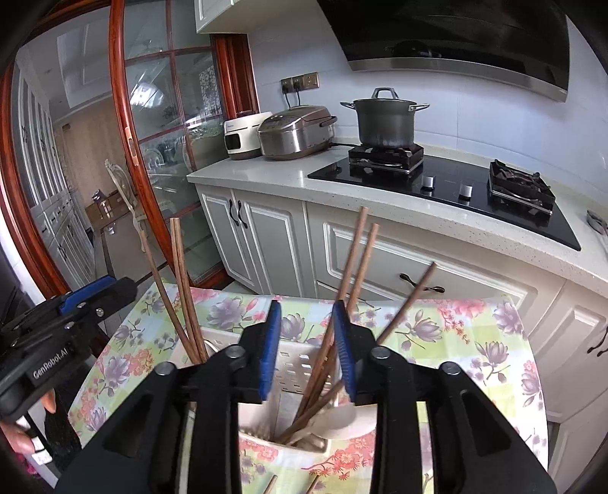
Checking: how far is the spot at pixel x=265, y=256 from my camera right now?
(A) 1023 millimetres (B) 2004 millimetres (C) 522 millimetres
(A)
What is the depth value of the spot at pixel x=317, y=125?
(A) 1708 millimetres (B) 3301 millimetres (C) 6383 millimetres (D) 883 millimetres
(D)
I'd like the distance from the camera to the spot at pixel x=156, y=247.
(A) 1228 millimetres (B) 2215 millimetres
(B)
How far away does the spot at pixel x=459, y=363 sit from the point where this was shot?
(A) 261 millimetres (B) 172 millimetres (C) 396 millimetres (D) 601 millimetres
(A)
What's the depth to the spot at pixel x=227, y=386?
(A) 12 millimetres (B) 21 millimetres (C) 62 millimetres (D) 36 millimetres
(C)
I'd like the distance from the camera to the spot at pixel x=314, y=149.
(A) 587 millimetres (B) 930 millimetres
(B)
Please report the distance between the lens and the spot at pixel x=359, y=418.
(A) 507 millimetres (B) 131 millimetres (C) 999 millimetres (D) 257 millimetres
(B)
